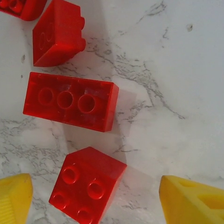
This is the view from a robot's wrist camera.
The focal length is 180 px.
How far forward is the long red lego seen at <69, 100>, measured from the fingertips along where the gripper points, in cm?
4.9 cm
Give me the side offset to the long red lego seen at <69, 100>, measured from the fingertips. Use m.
left by 0.019 m
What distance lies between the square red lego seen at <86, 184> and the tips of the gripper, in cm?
0.7 cm
